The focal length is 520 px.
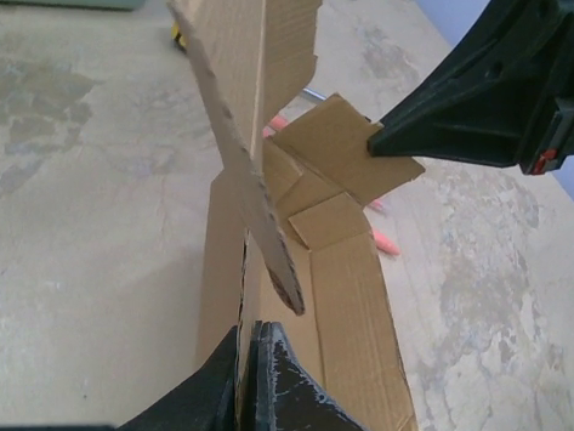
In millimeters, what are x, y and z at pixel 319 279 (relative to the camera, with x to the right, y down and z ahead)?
(20, 39, 314)

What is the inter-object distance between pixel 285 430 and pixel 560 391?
45.7 cm

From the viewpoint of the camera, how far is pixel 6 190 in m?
0.311

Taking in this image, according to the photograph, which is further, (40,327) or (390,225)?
(390,225)

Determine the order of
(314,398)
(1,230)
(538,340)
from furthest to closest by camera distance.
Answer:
(538,340), (1,230), (314,398)

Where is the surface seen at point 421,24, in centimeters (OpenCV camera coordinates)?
(17.3, -24.4, 68.3)

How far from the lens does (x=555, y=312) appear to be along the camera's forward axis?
501 millimetres

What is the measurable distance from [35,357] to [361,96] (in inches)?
15.26

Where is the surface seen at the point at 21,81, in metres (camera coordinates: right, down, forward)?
(-0.180, -0.090, 0.355)

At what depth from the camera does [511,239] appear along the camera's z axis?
1.734 ft

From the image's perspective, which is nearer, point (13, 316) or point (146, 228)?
point (13, 316)

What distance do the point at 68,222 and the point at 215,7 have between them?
25.9 cm

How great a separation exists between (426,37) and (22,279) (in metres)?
0.564

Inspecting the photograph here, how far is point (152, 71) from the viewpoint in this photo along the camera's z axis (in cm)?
41.7

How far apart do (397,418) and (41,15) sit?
0.372m

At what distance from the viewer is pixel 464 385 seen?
0.399 m

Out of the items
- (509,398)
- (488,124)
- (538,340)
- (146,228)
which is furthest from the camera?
(538,340)

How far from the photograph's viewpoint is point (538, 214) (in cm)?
58.0

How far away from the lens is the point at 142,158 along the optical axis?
1.210 feet

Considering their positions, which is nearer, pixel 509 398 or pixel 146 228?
pixel 146 228

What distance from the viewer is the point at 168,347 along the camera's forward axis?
306mm

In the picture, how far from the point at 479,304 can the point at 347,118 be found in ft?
0.832

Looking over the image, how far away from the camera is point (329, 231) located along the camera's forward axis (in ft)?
1.090
